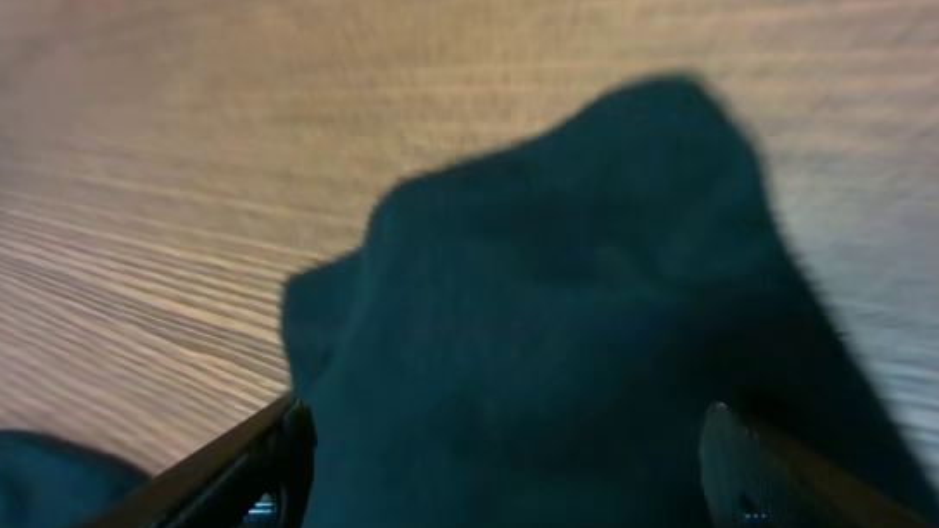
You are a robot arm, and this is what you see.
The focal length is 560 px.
In this image, the depth of the black fabric located at <570, 297> is roughly 15 cm.
To bring the tool in line with the black fabric located at <570, 297>, nudge it right.
